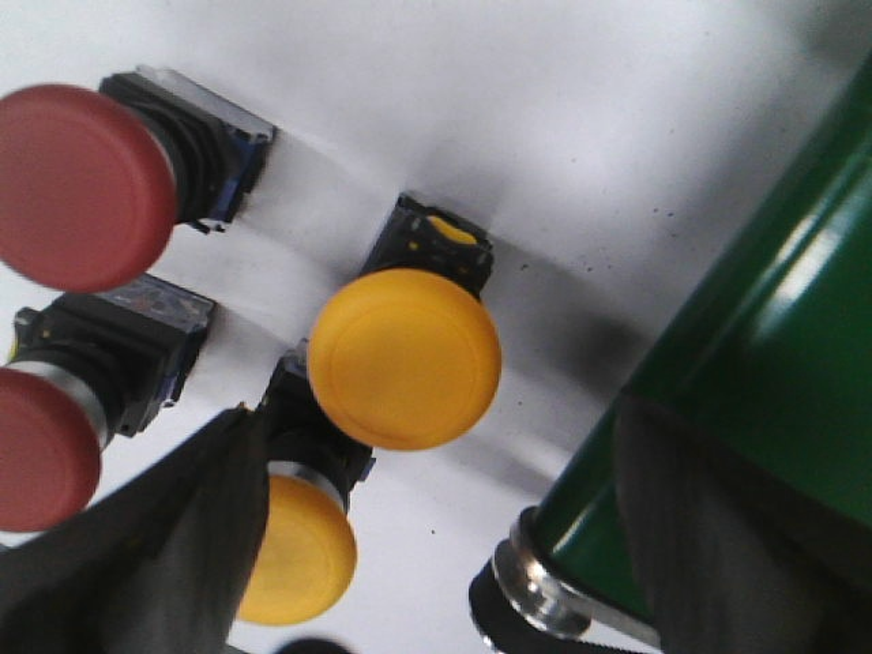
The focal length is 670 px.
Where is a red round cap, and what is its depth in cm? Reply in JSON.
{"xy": [86, 176], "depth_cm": 12.0}
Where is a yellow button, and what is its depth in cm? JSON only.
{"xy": [403, 348], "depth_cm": 13.0}
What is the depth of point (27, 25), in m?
0.184
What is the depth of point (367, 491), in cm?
23.1
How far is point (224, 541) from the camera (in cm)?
9.4
